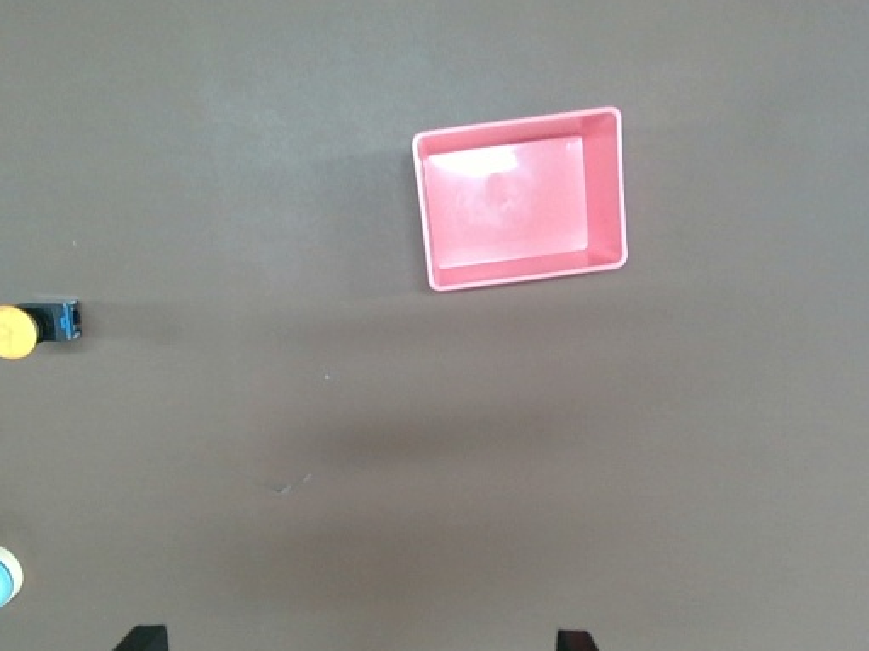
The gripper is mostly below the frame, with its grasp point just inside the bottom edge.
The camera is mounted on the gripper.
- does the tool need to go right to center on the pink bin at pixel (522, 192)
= Yep
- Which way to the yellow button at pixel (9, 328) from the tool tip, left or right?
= left
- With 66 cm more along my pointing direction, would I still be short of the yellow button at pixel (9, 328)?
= Nope
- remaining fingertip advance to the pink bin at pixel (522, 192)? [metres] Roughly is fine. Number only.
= 0.38
